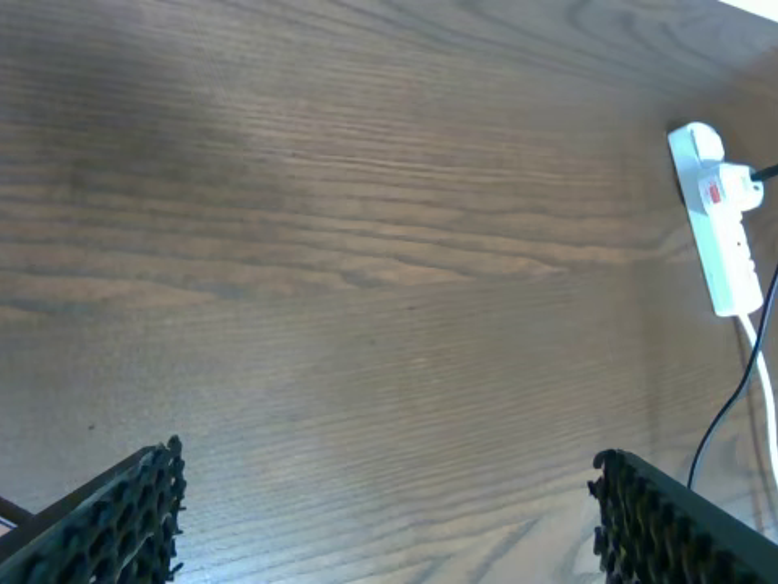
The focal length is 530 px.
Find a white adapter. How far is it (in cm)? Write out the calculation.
Location: (720, 188)
Opposite edges: (704, 123), (755, 309)
Apparent span = √((755 − 704)² + (309 − 123)²) = 193 px
Real span ≈ 20.3 cm
Distance = focal length × real span / apparent span = 530 × 20.3 / 193 = 55.7 cm
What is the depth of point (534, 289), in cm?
42.7
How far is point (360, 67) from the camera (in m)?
0.389
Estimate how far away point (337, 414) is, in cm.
32.4
